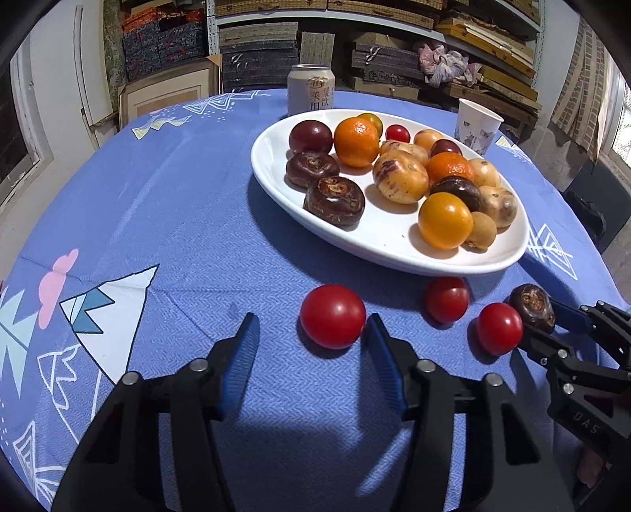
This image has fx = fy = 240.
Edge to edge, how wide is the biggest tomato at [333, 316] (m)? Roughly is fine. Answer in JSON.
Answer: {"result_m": 0.03}
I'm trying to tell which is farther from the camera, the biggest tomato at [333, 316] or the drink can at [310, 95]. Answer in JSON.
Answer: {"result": "drink can"}
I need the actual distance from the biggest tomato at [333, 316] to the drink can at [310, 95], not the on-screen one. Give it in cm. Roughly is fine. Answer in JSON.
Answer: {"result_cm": 29}
